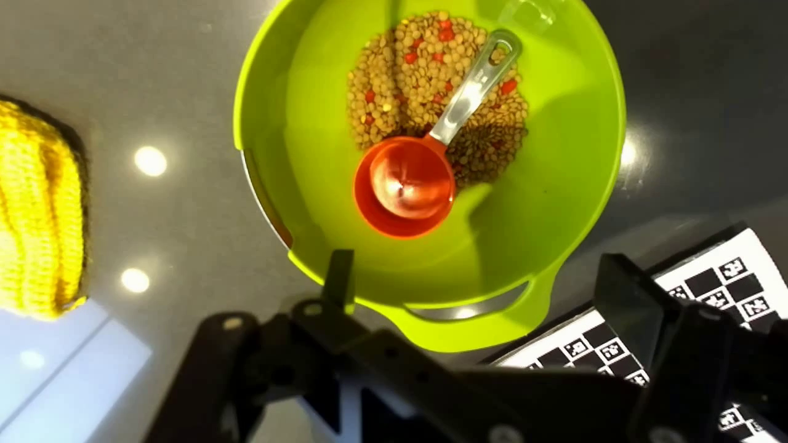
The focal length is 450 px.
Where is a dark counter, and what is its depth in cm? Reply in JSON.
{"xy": [202, 91], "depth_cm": 30.4}
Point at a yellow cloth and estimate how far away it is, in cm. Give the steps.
Location: (40, 209)
Endpoints: (44, 112), (44, 320)
Apparent span = 320 - 112 = 208 px
True span: about 16.6 cm
Depth = focal length * true span / apparent span = 450 * 16.6 / 208 = 35.9 cm
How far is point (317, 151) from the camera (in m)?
0.284
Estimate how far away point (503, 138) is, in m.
0.283
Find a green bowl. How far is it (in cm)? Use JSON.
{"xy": [554, 203], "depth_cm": 25.7}
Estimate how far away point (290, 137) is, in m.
0.270
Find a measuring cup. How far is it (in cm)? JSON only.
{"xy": [403, 184], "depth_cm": 27.2}
